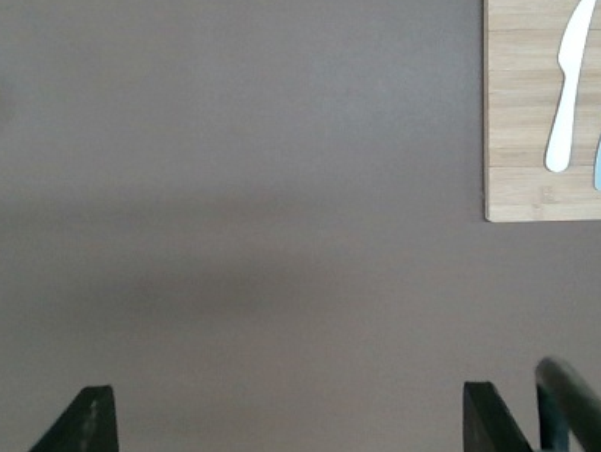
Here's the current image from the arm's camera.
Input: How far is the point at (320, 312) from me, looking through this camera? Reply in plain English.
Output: The range from the camera to the point at (320, 312) is 610 mm.
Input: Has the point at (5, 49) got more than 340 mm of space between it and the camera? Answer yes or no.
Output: Yes.
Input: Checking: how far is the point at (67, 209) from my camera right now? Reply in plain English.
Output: The point at (67, 209) appears at a camera distance of 605 mm.
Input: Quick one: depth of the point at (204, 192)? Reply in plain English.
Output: From the viewpoint of this photo, the point at (204, 192) is 596 mm away.
